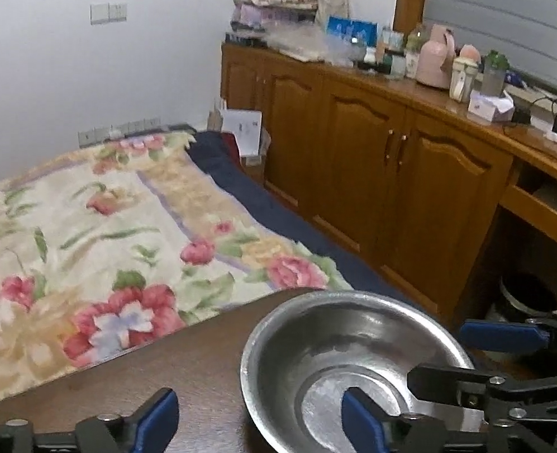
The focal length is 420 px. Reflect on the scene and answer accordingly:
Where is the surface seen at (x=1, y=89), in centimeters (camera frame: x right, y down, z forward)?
(-120.3, -67.1, 148.7)

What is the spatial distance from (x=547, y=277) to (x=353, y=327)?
1394 millimetres

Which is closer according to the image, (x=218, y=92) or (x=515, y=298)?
(x=515, y=298)

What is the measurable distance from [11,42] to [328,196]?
61.00 inches

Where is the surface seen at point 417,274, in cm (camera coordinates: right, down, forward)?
(48.2, 15.6, 138.8)

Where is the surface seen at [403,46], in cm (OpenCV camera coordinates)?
(52.1, -77.8, 159.1)

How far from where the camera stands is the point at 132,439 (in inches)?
3.61

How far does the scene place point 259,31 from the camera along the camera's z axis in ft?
6.03

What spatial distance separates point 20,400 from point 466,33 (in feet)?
6.03

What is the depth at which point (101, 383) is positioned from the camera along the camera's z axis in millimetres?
225

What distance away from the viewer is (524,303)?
125.2cm

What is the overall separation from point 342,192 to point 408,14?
2.860 ft

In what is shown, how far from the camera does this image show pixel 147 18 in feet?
5.77

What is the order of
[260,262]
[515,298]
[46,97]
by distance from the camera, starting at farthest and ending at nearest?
[46,97] → [515,298] → [260,262]

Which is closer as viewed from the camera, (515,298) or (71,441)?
(71,441)

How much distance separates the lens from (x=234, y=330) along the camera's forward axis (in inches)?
10.90

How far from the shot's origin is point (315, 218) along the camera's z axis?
1.79m

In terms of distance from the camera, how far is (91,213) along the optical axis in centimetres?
91.4

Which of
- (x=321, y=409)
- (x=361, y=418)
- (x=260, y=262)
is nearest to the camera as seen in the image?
(x=361, y=418)

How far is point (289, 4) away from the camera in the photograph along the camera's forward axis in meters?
1.81

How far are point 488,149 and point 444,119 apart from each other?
0.17m

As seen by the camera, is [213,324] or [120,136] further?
[120,136]

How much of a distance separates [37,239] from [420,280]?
1183 millimetres
